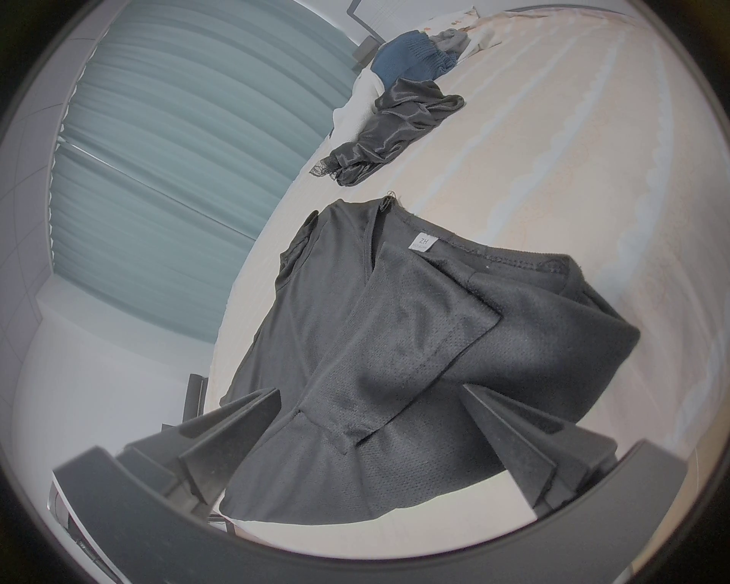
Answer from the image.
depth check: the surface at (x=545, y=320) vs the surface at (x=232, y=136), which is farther The surface at (x=232, y=136)
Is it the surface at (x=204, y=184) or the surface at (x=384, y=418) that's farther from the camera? The surface at (x=204, y=184)
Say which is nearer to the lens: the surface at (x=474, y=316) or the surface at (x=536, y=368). The surface at (x=536, y=368)
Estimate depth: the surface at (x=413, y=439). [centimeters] 9.5 centimeters
